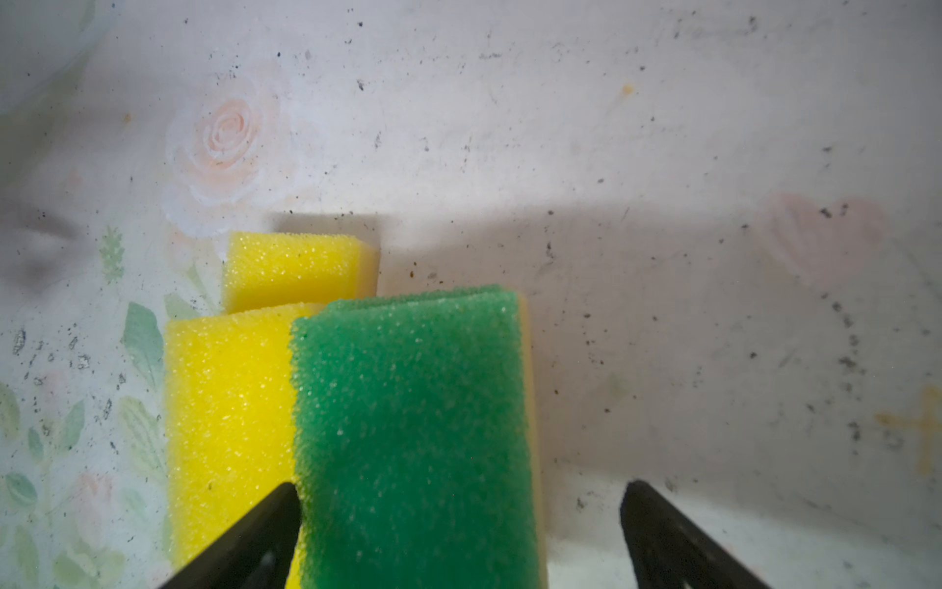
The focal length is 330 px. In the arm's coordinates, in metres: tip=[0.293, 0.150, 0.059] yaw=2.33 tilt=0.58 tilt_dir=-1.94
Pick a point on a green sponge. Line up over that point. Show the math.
Green sponge: at (417, 438)
Spot straight below the gripper: (464, 496)
Offset right in the image ≈ -0.010 m
Offset up in the image ≈ 0.017 m
Image right, in the arm's axes = (cos(yaw), sin(yaw)) = (cos(2.33), sin(2.33)) = (-0.688, 0.725)
Image up, in the arm's axes = (-sin(yaw), cos(yaw)) = (-0.725, -0.688)
Move = offset right · image right + offset up · image up = -0.010 · (-0.688, 0.725) + 0.017 · (-0.725, -0.688) = (-0.005, -0.019) m
New position = tip + move = (0.293, 0.150) + (-0.005, -0.019) = (0.288, 0.131) m
Distance to move = √((-0.005)² + (-0.019)²) = 0.01965 m
Lined up already (within 0.02 m)? 0.01965 < 0.02, so yes
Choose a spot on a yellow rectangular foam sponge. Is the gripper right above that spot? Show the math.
Yellow rectangular foam sponge: at (230, 393)
Spot straight below the gripper: (464, 496)
Offset right in the image ≈ -0.096 m
Offset up in the image ≈ 0.021 m
Image right, in the arm's axes = (cos(yaw), sin(yaw)) = (cos(2.33), sin(2.33)) = (-0.688, 0.725)
Image up, in the arm's axes = (-sin(yaw), cos(yaw)) = (-0.725, -0.688)
Move = offset right · image right + offset up · image up = -0.096 · (-0.688, 0.725) + 0.021 · (-0.725, -0.688) = (0.051, -0.084) m
New position = tip + move = (0.293, 0.150) + (0.051, -0.084) = (0.344, 0.066) m
Distance to move = √(0.051² + (-0.084)²) = 0.098 m
Lined up (within 0.02 m)? 0.098 ≥ 0.02, so no
